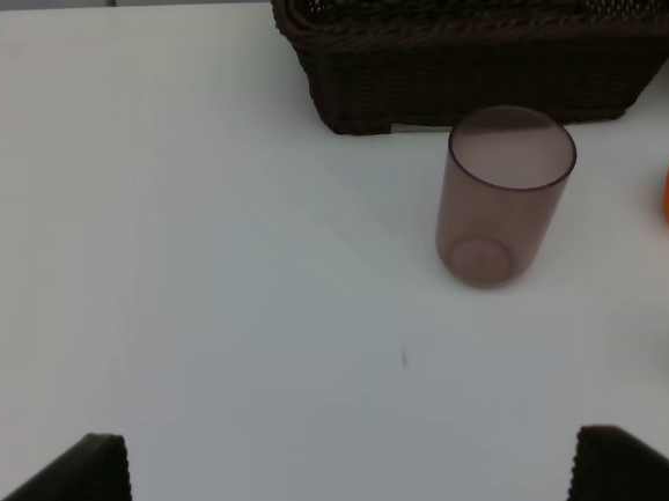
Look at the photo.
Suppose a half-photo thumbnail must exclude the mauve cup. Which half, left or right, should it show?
Left.
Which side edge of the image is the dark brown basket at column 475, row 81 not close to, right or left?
Left.
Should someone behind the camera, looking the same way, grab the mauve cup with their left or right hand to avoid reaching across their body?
Right.
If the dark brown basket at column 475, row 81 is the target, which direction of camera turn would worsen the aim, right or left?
Left.
